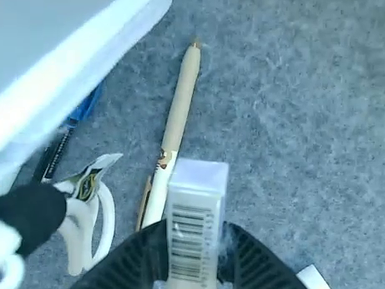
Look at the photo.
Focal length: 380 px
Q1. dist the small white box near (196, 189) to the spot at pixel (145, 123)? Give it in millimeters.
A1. about 144 mm

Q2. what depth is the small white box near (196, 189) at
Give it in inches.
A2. about 4.0 in

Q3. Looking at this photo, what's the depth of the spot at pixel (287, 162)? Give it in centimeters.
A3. about 23.5 cm

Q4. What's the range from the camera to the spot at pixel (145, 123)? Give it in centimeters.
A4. about 24.1 cm

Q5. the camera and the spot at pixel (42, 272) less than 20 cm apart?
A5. no

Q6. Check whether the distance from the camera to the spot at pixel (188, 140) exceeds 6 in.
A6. yes

